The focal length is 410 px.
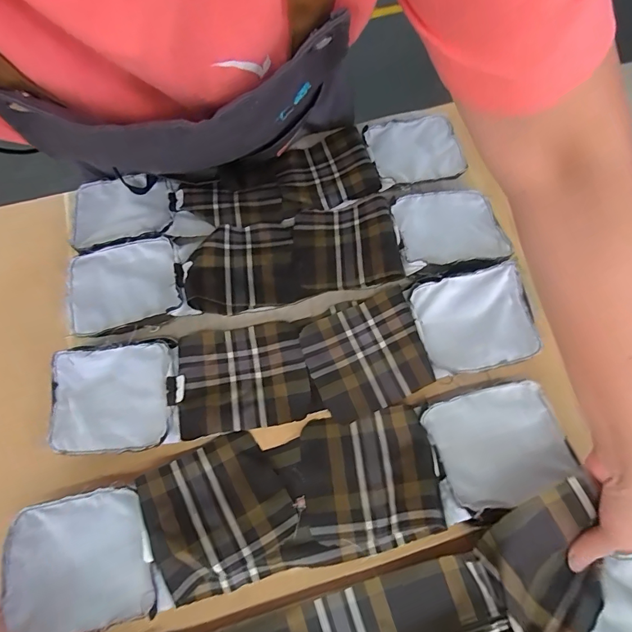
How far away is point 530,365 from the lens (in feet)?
2.288

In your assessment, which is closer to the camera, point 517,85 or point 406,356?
point 517,85

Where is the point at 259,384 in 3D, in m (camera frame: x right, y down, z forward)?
(-0.062, 0.075, 0.444)

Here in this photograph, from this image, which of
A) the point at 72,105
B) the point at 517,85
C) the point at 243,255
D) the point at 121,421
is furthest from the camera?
the point at 243,255

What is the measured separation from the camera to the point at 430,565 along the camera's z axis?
0.359m

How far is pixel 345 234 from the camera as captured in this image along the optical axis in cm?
52.4

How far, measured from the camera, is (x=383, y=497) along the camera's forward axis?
0.391 metres

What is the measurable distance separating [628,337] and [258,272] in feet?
1.211

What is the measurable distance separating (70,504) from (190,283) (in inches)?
9.85

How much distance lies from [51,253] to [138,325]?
227 mm

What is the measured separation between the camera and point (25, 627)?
338mm

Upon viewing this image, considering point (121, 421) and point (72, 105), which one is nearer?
point (72, 105)

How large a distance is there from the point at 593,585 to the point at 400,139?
0.545 meters

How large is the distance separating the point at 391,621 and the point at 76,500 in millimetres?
306

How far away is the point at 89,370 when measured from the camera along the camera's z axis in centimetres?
45.0

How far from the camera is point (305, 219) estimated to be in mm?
540

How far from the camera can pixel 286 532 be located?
375 millimetres

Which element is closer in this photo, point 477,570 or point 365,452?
point 477,570

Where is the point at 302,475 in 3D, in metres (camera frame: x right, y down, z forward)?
(-0.014, 0.159, 0.404)

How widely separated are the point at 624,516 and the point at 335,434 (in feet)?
0.806

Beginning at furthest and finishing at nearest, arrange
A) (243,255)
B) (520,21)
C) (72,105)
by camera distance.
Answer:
(243,255) → (72,105) → (520,21)

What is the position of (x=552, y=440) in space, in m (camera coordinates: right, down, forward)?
(0.231, 0.122, 0.397)

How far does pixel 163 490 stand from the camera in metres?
0.385
